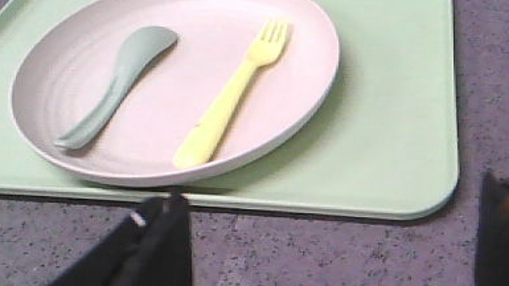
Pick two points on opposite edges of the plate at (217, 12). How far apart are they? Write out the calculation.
Real size ≈ 21.4 cm
Opposite edges: (18, 126), (336, 35)
Apparent size = sqrt((336 - 18)^2 + (126 - 35)^2) = 331 px
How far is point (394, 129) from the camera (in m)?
0.42
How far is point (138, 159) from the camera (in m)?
0.41
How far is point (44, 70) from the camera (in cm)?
46.8
